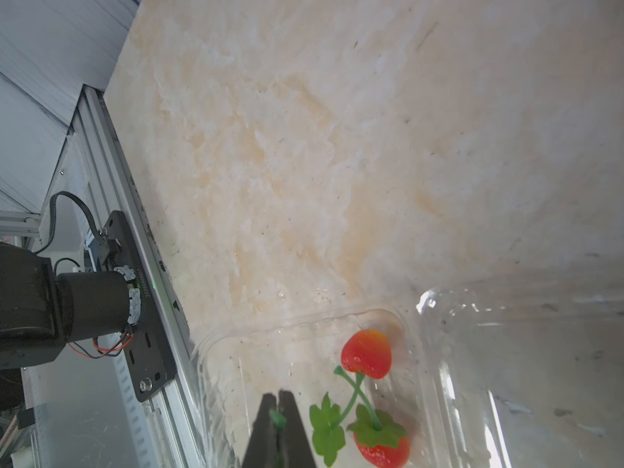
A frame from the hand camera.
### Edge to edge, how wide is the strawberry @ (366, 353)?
About 2.4 centimeters

